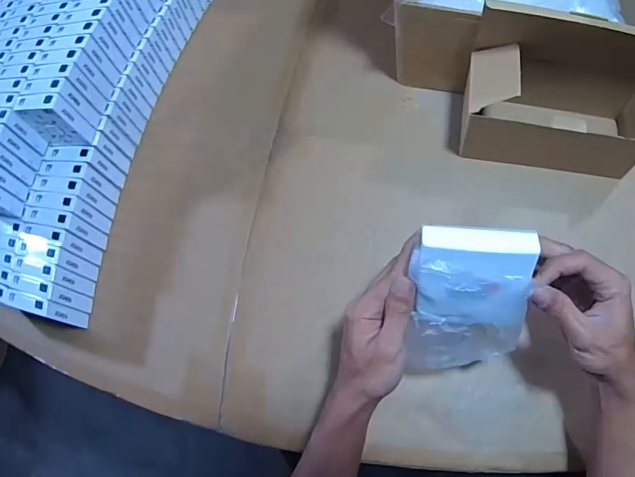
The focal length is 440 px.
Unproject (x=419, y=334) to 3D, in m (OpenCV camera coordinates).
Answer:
(0.081, 0.079, 0.350)

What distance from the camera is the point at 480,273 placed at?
0.301 meters

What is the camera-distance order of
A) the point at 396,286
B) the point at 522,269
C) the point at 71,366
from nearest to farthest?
the point at 522,269 < the point at 396,286 < the point at 71,366

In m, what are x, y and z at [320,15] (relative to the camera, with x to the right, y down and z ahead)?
(-0.007, -0.335, 0.614)

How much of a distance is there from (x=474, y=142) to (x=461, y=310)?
219 mm

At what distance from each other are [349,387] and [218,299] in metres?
0.218

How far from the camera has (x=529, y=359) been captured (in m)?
0.423

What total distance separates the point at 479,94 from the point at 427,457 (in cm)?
38.3

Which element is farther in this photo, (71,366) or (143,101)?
(143,101)

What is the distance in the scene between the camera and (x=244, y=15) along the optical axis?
25.25 inches

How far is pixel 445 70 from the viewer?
1.522ft

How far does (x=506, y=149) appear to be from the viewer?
0.435m

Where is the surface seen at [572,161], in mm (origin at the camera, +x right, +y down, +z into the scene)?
(271, -79, 411)

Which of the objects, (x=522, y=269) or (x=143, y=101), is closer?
(x=522, y=269)

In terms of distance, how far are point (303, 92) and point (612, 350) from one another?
480 millimetres

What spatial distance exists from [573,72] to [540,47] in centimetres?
5.7

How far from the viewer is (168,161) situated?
22.67 inches

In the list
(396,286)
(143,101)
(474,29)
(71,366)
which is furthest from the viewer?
(143,101)

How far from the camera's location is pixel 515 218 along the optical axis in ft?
1.517

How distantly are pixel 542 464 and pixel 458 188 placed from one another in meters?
0.331

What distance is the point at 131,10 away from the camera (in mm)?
502

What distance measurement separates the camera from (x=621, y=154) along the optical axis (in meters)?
0.388

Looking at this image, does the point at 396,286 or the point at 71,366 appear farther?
the point at 71,366
